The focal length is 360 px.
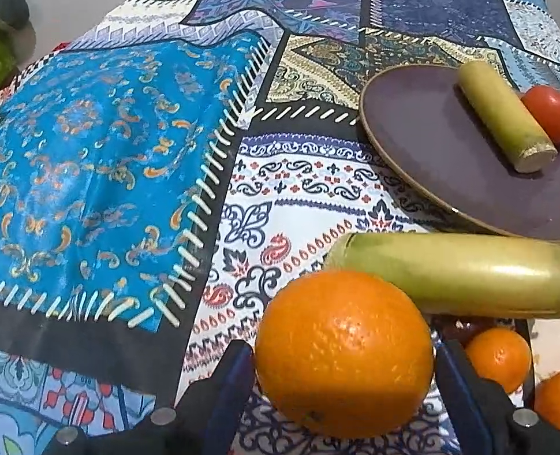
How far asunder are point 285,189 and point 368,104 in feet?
0.268

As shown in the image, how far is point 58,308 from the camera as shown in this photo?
0.558 feet

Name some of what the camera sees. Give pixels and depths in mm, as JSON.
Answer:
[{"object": "patterned cloth", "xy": [76, 185], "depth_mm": 191}, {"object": "large orange", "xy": [344, 352], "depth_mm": 84}]

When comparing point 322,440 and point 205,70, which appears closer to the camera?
point 322,440

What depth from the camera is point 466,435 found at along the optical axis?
6.8 centimetres

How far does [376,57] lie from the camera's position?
0.303m

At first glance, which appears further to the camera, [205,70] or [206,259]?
[205,70]

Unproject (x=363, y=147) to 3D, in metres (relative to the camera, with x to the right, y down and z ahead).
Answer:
(0.051, -0.051, 0.214)

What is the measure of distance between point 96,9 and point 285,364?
1447mm

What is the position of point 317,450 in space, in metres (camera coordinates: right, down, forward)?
(0.011, 0.089, 0.122)

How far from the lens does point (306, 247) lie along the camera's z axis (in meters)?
0.176

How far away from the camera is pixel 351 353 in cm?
8.4

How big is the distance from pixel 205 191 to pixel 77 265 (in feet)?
0.274

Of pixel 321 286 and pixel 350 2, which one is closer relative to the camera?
pixel 321 286

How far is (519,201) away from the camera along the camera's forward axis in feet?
0.615

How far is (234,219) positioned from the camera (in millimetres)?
193

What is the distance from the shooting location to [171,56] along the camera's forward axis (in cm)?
26.2

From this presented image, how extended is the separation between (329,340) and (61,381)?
5.82 inches
